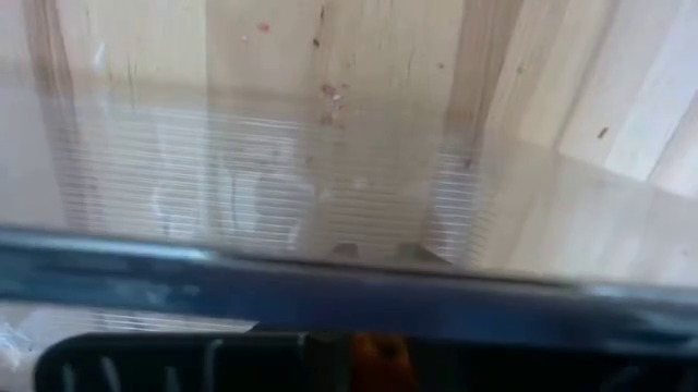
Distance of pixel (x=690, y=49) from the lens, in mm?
Roughly 112 millimetres from the viewpoint.
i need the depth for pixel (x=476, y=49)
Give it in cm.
Somewhere near 11.2 centimetres.
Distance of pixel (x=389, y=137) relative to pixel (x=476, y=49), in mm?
Just about 39 millimetres.
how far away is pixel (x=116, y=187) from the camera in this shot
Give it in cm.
It's about 12.7 centimetres away.
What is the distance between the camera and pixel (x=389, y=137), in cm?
Estimated at 12.3 centimetres.
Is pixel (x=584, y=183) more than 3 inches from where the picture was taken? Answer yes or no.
Yes.
